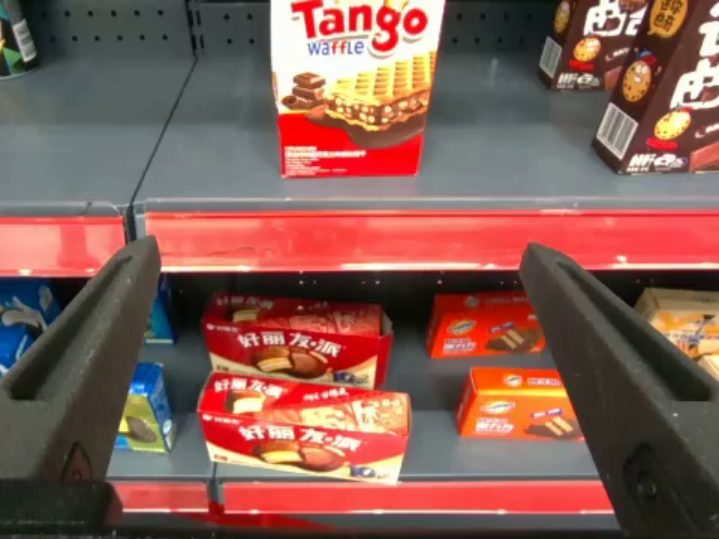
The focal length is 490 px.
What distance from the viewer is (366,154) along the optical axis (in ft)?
1.075

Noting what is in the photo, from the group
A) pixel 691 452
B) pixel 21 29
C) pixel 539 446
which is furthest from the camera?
pixel 539 446

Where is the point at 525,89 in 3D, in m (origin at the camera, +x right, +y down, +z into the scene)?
(0.146, -0.162, 0.457)

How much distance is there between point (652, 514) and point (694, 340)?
671 mm

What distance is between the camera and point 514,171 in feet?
1.147

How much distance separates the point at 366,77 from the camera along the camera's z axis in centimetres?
29.5

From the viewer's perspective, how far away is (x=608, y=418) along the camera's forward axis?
0.094m

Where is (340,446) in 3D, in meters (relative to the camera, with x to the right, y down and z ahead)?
(-0.022, 0.192, 0.535)

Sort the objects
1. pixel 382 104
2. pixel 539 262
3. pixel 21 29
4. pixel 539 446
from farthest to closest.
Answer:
1. pixel 539 446
2. pixel 21 29
3. pixel 382 104
4. pixel 539 262

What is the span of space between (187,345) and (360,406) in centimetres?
28.2

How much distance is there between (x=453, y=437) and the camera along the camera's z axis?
0.615 meters

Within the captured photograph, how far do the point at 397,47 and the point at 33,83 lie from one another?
14.32 inches

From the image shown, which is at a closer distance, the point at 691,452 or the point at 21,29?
the point at 691,452

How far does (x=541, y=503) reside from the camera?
2.007ft

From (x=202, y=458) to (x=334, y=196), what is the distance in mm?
417

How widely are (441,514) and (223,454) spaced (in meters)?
0.276

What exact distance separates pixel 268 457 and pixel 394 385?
0.193 meters

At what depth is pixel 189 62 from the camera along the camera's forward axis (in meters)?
0.476

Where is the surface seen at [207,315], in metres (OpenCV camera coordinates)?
(-0.191, 0.057, 0.601)

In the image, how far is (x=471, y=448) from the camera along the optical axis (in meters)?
0.608

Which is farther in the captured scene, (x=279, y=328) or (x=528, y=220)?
(x=279, y=328)

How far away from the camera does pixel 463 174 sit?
345 millimetres

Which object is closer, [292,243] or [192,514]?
[292,243]
